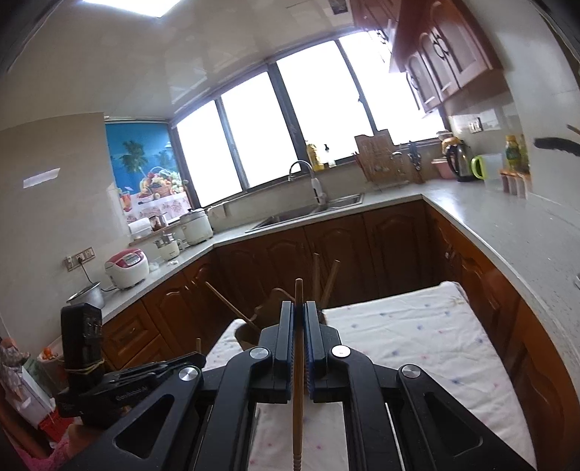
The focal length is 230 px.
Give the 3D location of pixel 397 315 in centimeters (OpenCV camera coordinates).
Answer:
(21.5, 15.8, 40.5)

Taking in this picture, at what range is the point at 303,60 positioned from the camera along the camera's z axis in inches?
57.70

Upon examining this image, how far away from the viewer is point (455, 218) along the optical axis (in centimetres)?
52.8

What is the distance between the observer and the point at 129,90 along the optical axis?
1154 mm

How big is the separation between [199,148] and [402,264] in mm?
1975

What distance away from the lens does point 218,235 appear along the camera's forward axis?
1746 millimetres

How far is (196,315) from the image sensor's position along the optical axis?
47.96 inches

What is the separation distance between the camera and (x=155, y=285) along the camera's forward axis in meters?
1.014

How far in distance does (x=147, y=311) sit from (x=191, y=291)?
1.070 feet

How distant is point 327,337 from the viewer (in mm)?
85

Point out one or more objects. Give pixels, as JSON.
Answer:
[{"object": "grey L-shaped counter", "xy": [496, 223]}, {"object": "holder", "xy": [254, 328]}]

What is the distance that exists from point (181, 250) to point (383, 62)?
2.048m

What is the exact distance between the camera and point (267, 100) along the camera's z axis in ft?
5.447

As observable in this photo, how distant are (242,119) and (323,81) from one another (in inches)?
29.34

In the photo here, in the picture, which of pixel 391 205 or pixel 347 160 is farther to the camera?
pixel 347 160

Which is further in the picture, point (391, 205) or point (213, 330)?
point (213, 330)

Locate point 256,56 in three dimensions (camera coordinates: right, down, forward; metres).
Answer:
(-0.283, -1.494, 1.468)

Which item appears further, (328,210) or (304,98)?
(304,98)
